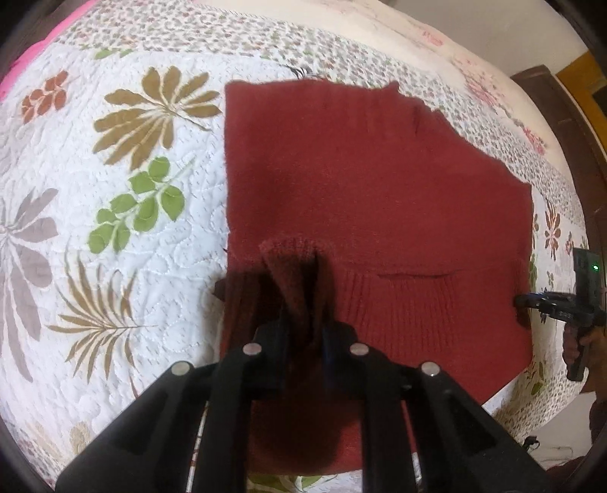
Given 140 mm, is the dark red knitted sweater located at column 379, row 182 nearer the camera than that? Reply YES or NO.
NO
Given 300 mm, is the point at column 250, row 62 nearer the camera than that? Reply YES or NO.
YES
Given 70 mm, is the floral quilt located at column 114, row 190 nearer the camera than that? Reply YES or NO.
NO
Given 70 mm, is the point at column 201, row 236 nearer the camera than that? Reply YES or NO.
NO
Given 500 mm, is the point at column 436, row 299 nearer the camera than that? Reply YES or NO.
YES
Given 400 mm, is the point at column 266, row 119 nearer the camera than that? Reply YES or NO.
YES
